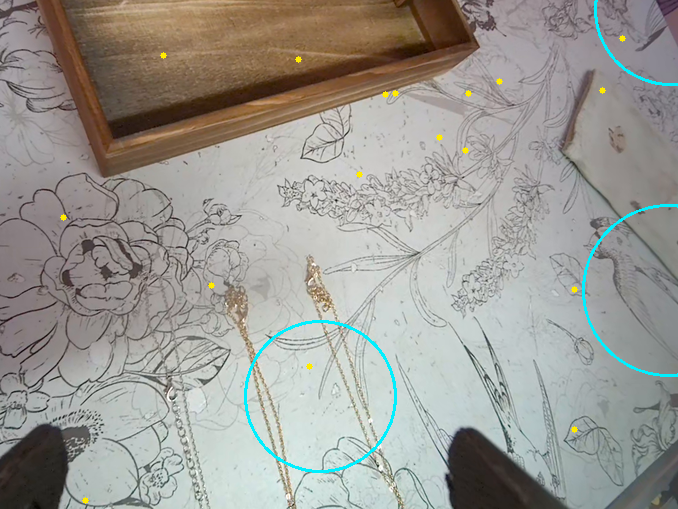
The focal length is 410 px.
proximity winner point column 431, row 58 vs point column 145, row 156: Point column 145, row 156.
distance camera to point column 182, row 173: 240 millimetres.
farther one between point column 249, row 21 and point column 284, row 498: Point column 249, row 21.
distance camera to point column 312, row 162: 291 millimetres.
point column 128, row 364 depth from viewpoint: 208 millimetres.
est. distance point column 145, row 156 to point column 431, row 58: 221 millimetres.
